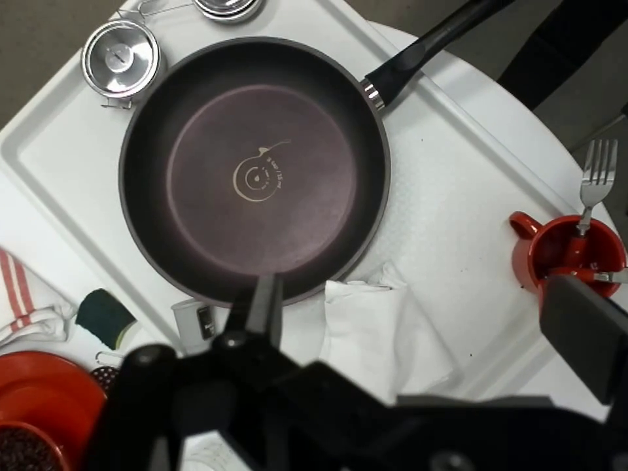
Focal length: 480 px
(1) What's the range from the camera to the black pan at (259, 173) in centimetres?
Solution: 60.9 centimeters, roughly.
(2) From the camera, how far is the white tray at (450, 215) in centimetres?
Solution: Around 57.4 centimeters.
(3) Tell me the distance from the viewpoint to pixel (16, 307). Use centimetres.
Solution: Approximately 60.5 centimeters.
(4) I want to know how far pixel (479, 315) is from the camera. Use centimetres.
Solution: 56.1 centimeters or so.
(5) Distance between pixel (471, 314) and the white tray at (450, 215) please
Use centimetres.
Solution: About 11.9 centimeters apart.
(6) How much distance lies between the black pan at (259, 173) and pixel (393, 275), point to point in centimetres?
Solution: My estimate is 21.1 centimeters.
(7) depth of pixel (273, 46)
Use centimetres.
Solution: It's about 56.8 centimeters away.
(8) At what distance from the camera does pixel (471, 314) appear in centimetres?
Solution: 56.3 centimeters.
